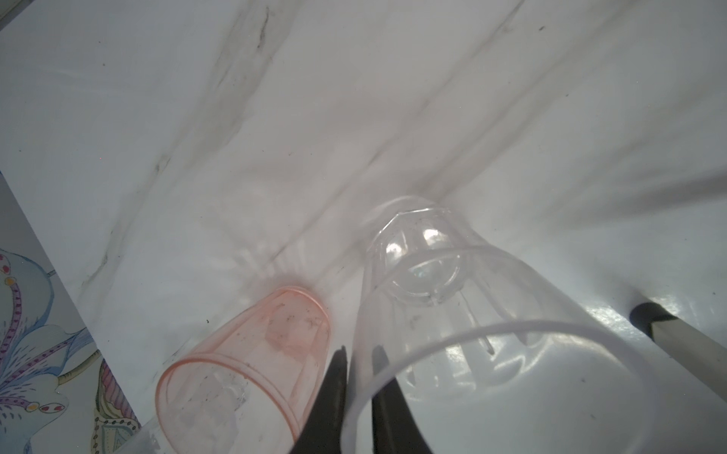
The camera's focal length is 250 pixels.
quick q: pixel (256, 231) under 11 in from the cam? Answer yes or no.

Yes

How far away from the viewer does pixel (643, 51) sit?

4.6 in

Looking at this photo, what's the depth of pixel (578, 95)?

4.9 in

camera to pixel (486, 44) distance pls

5.0 in

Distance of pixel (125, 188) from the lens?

7.6 in

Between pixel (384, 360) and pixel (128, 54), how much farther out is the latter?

3.2 in

